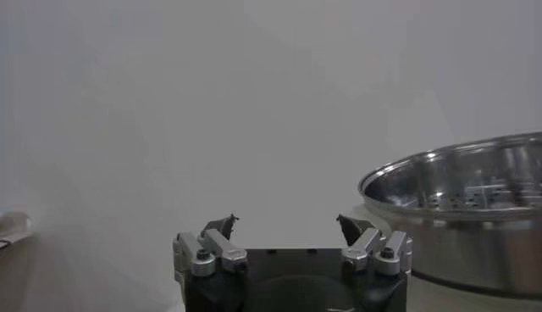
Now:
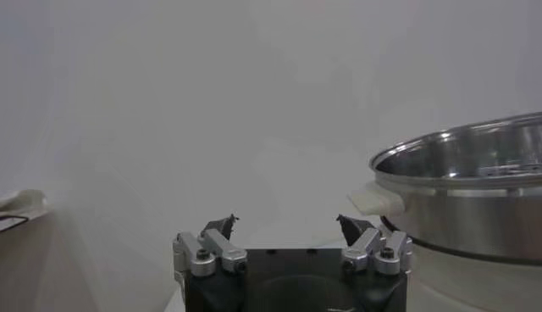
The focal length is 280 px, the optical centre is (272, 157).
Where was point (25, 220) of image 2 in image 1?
[7, 243]
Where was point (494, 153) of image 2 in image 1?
[480, 173]
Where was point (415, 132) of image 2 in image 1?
[403, 148]
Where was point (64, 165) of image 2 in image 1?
[49, 185]
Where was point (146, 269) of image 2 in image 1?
[134, 289]
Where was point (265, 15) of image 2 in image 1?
[254, 34]
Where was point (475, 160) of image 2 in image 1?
[461, 179]
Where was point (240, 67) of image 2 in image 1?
[230, 85]
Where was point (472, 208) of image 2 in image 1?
[457, 239]
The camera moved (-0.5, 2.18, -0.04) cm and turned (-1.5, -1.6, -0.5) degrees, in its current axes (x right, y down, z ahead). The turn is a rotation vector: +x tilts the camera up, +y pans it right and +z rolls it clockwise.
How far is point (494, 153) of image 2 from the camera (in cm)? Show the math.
Match in image 1: (480, 173)
Lens distortion: small
Without the rotation = (480, 173) rotated by (1.5, 1.6, 0.5) degrees = (492, 168)
Parallax in y = 168 - 153 = 15 px
Pixels from centre = 168 - 157 = 11 px
Depth = (focal length * move down - pixels from centre * move ahead) / parallax = (280 * 2.18 - 11 * (-0.04)) / 15 = (610.4 - (-0.44)) / 15 = 610.84 / 15 = 40.7 cm
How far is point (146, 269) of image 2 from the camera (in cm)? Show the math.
Match in image 1: (134, 289)
Lens distortion: small
Without the rotation = (134, 289) rotated by (1.5, 1.6, 0.5) degrees = (144, 277)
Parallax in y = 277 - 269 = 8 px, too small to triangulate
Estimated depth ~ 65.3 cm
